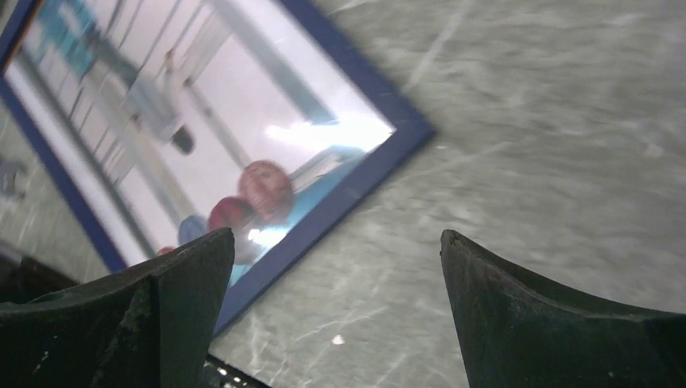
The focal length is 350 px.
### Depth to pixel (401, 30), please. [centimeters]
Around 26.7 centimeters.

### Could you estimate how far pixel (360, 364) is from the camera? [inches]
11.5 inches.

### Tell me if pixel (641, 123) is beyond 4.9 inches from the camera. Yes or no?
Yes.

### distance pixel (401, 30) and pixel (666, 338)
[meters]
Somewhere around 0.264 meters.

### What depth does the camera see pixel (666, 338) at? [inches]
Around 1.8 inches.

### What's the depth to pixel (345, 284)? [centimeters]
Roughly 29.4 centimeters.

